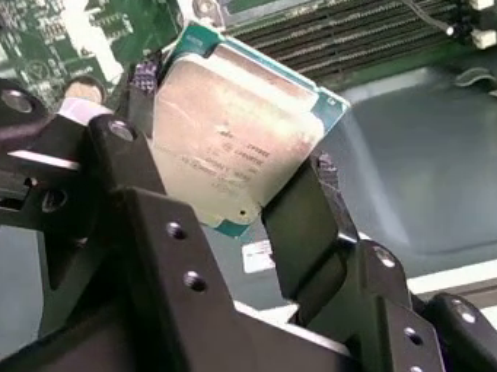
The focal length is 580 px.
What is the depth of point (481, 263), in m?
0.18
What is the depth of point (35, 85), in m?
0.31
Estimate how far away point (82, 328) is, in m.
0.07
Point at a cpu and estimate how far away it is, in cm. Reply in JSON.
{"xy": [233, 142], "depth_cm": 14.8}
